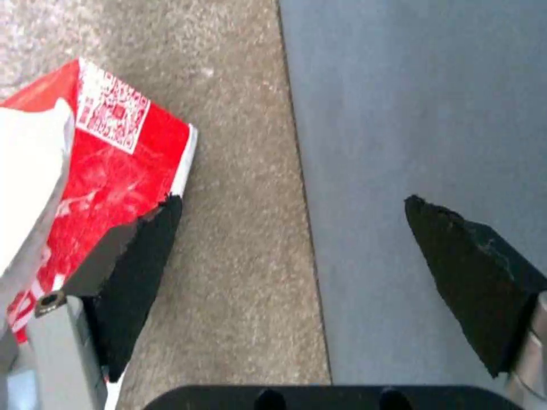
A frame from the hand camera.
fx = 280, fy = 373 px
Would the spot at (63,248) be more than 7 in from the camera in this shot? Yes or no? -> No.
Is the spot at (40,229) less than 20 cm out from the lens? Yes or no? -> Yes.
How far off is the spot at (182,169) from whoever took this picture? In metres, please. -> Around 0.179 m.
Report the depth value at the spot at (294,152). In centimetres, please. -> Around 23.3 cm.
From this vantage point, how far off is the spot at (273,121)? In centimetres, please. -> Around 22.5 cm.
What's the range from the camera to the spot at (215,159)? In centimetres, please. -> Around 19.9 cm.
